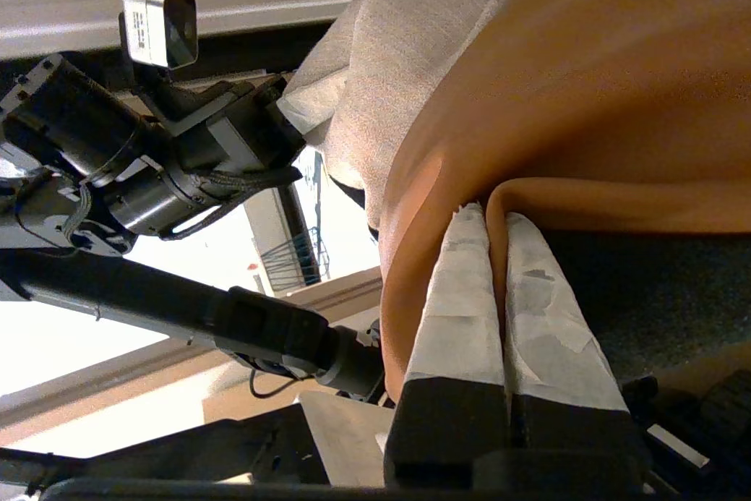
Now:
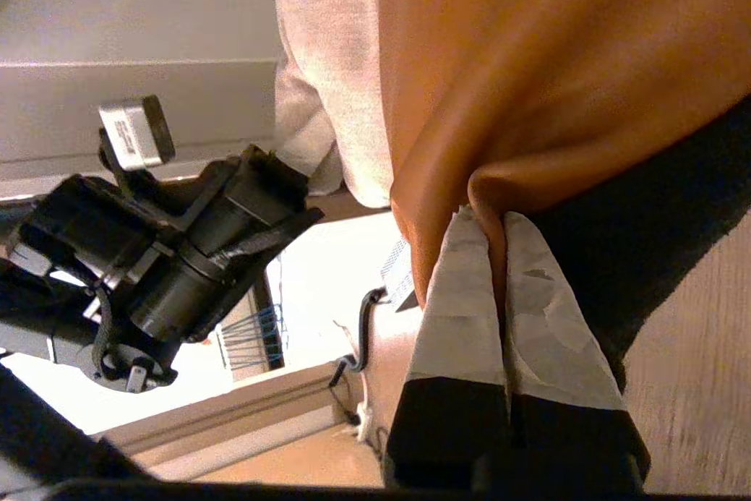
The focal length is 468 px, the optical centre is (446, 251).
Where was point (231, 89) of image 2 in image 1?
out of view
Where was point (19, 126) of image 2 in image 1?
out of view
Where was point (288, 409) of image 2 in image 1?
[367, 302]
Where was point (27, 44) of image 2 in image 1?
out of view
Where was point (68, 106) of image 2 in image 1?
out of view
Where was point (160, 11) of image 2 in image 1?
out of view
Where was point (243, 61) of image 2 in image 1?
out of view
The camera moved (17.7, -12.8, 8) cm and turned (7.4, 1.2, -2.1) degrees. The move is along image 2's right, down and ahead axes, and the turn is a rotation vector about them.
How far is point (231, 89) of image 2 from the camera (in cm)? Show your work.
Match in image 1: out of view, so can't triangulate
Depth ≈ 52.6 cm
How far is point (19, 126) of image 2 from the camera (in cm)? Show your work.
Match in image 1: out of view, so can't triangulate
Depth ≈ 45.0 cm
